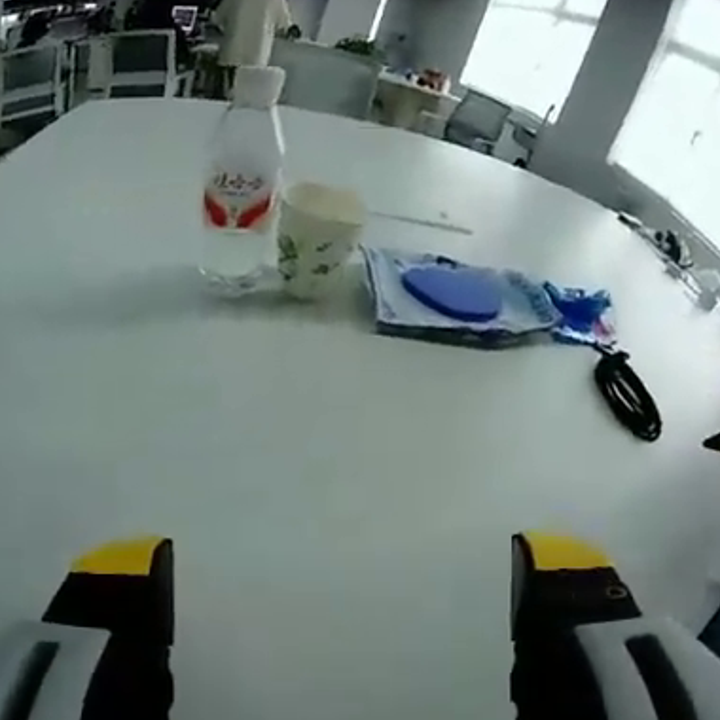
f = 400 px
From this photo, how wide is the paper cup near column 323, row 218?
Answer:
around 5.7 cm
